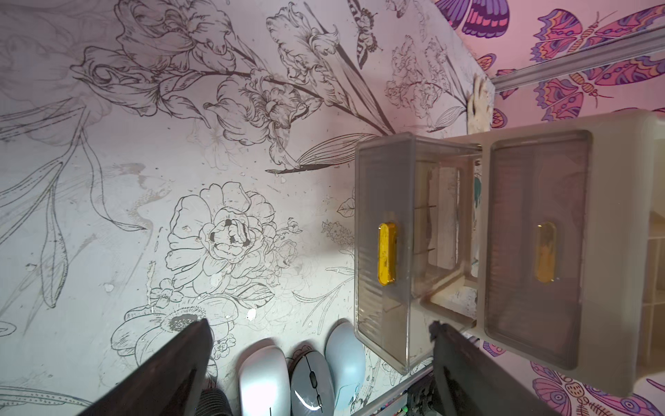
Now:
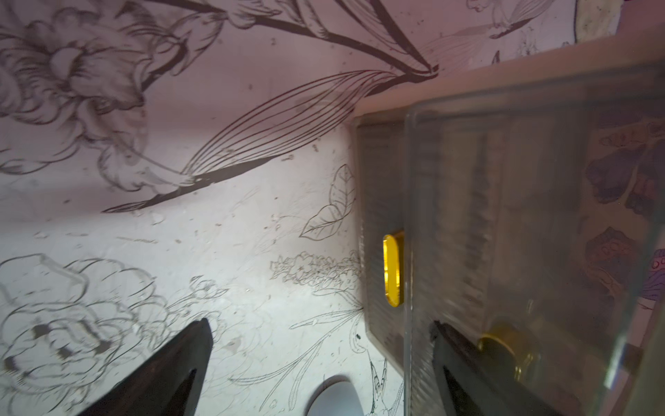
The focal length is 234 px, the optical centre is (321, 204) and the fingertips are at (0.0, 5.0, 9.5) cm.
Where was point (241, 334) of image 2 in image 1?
[303, 262]
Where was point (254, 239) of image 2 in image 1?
[317, 206]
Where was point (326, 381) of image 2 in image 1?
[339, 320]
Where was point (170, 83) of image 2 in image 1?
[300, 122]
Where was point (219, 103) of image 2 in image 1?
[314, 134]
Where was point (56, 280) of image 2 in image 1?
[241, 198]
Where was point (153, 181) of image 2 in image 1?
[285, 162]
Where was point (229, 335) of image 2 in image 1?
[298, 260]
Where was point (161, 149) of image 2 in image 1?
[291, 149]
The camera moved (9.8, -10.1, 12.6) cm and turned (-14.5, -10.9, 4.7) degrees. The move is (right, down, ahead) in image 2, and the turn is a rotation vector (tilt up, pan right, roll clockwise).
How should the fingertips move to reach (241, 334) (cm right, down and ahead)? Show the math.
Match in image 1: (303, 262)
Lens distortion: small
With the camera's turn undone = (303, 262) rotated by (14.5, 10.9, -4.7) degrees = (350, 201)
Disparity in y = 201 − 334 = -133 px
Pixels from centre = 201 − 204 = -3 px
Depth = (focal length × move down − pixels from centre × move ahead) ÷ disparity = (234 × (-10.1) − (-3) × 12.6) ÷ (-133) = (-2363.4 − (-37.8)) ÷ (-133) = -2325.6 ÷ (-133) = 17.5 cm
Right of the camera ≈ -5.9 cm
Down from the camera ≈ 9.2 cm
From the fingertips = (right, down, depth) − fingertips = (-5.9, 9.2, 17.5) − (0.0, 5.0, 9.5) = (-5.9, 4.2, 8.0) cm
Between the fingers? no
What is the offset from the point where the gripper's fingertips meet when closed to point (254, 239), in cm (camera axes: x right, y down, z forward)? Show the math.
Match in image 1: (317, 206)
Lens distortion: small
With the camera's turn undone = (317, 206) rotated by (14.5, 10.9, -4.7) degrees = (360, 144)
Disparity in x = 360 − 254 = 106 px
Pixels from centre = 360 − 321 = 39 px
Depth = (focal length × move right − pixels from centre × move ahead) ÷ disparity = (234 × 9.8 − 39 × 12.6) ÷ 106 = (2293.2 − 491.4) ÷ 106 = 1801.8 ÷ 106 = 17.0 cm
Right of the camera = (x − centre x) × depth ÷ focal length = (254 − 321) × 17.0 ÷ 234 = -4.9 cm
Down from the camera = (y − centre y) × depth ÷ focal length = (239 − 204) × 17.0 ÷ 234 = 2.5 cm
From the fingertips = (right, down, depth) − fingertips = (-4.9, 2.5, 17.0) − (0.0, 5.0, 9.5) = (-4.9, -2.5, 7.5) cm
Between the fingers? no
